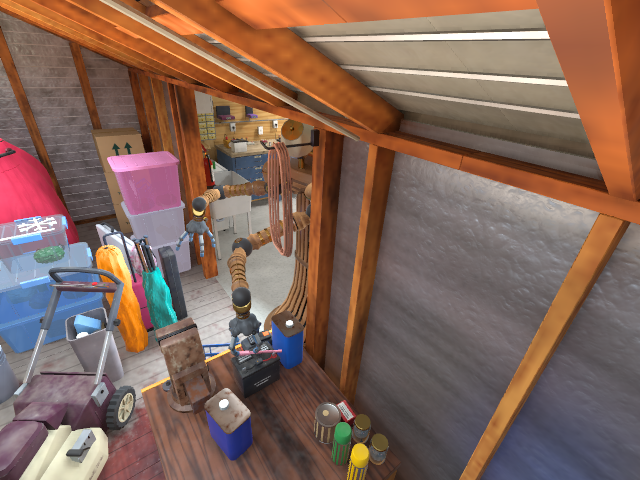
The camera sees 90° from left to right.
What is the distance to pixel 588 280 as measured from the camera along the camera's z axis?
0.631 metres

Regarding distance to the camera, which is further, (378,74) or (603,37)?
(378,74)

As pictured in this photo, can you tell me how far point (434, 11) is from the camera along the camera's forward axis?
0.336 metres

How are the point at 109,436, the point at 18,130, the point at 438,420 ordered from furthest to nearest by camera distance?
the point at 18,130 → the point at 109,436 → the point at 438,420

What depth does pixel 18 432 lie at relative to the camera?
1.556 m

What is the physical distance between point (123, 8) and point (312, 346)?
5.100 ft

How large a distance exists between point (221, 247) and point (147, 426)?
2.238 m

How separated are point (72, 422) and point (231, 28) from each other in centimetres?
217.8

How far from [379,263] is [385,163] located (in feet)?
1.319

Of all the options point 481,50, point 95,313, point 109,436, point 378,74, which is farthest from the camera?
point 95,313

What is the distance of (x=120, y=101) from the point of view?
4.065m

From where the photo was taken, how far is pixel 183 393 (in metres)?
1.361

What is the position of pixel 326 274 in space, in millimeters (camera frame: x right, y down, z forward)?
(31, 164, 1517)

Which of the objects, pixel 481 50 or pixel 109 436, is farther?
pixel 109 436

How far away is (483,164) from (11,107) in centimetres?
486.4

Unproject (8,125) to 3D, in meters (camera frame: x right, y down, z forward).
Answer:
(-3.480, -1.279, 3.557)

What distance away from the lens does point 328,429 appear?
128.3 cm

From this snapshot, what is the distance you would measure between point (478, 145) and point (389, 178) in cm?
31.4

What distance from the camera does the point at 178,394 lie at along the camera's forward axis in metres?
1.348

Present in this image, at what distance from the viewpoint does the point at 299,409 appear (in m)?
1.458

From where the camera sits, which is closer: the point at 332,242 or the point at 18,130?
the point at 332,242

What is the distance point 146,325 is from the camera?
2681mm

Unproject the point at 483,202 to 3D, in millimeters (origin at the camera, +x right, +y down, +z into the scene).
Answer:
(438, -100, 852)
